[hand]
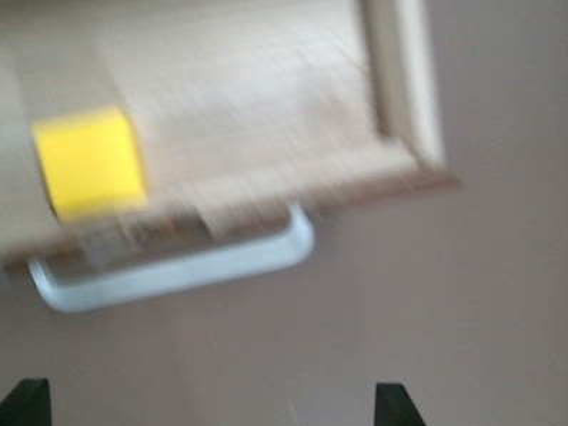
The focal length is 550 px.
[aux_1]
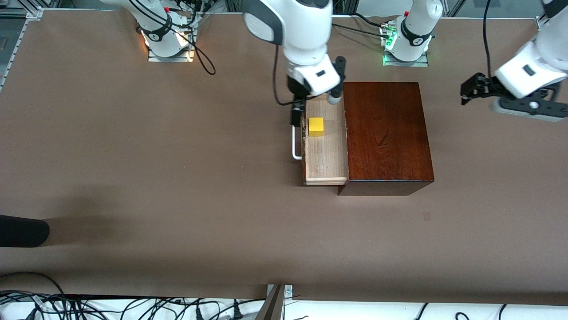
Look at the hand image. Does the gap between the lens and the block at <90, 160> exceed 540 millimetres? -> nope
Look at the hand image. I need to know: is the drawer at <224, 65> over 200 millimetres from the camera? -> yep
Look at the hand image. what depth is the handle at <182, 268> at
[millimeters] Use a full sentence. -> The camera is separated from the handle at <182, 268> by 333 millimetres.
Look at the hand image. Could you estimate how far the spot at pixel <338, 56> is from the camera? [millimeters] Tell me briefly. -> The depth of the spot at pixel <338, 56> is 359 millimetres.
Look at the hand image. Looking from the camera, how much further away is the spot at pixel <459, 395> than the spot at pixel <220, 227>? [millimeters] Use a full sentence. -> Subtracting the depth of the spot at pixel <220, 227> from that of the spot at pixel <459, 395> gives 253 millimetres.
